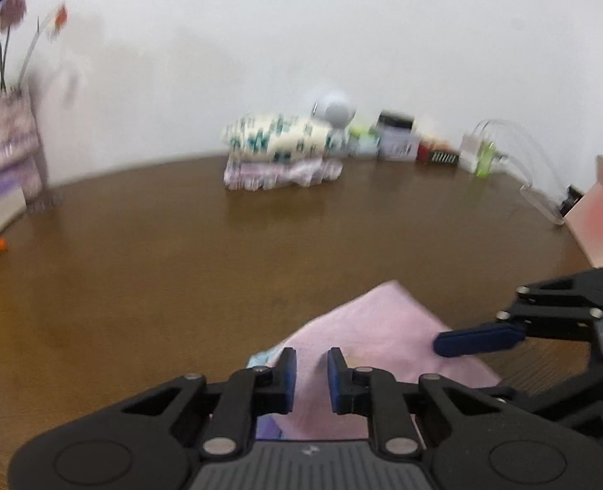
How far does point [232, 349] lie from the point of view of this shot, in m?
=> The depth is 0.202 metres.
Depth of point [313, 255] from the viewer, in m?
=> 0.305 metres.
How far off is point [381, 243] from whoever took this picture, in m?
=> About 0.332 metres from the camera.
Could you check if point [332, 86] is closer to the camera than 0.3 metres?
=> No.
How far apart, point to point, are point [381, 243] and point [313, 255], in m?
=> Close to 0.081 metres.
